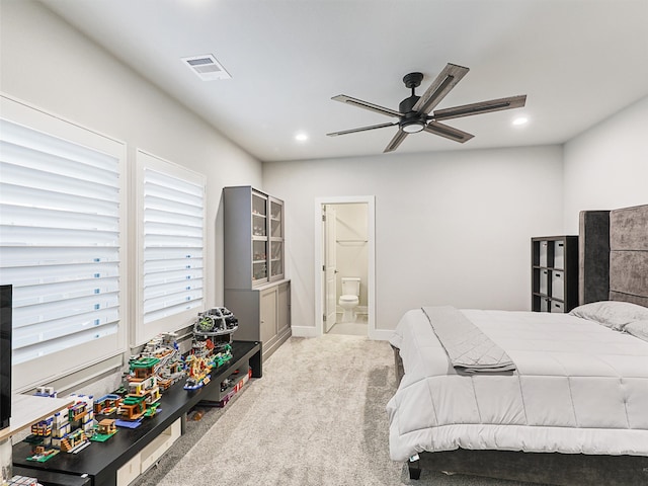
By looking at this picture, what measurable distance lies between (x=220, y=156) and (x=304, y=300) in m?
2.41

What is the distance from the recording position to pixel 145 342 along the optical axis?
8.66ft

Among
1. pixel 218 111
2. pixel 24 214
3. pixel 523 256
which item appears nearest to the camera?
pixel 24 214

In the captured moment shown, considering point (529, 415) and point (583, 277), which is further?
point (583, 277)

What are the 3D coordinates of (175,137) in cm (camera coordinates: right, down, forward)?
(-134, -96, 311)

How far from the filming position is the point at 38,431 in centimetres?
172

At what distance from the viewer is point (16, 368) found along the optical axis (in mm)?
1697

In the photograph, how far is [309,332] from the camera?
516 cm

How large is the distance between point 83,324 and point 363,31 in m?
2.48

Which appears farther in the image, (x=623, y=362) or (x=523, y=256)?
(x=523, y=256)

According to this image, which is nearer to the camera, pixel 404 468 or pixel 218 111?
pixel 404 468

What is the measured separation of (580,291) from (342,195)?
10.1ft

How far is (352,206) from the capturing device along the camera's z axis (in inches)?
274

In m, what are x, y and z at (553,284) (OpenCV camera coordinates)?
(2.72, 0.49, 4.08)

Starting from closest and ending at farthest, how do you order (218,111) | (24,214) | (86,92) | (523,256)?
(24,214), (86,92), (218,111), (523,256)

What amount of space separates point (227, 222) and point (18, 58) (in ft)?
7.94

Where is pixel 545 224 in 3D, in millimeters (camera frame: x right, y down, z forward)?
(2939, -249, 4566)

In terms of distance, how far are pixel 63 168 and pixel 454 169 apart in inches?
173

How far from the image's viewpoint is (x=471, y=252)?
475 centimetres

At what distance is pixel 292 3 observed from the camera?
1.86 m

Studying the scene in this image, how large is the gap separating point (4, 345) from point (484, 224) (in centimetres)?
488

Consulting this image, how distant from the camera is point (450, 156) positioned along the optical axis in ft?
15.8

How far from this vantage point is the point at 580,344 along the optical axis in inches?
88.1
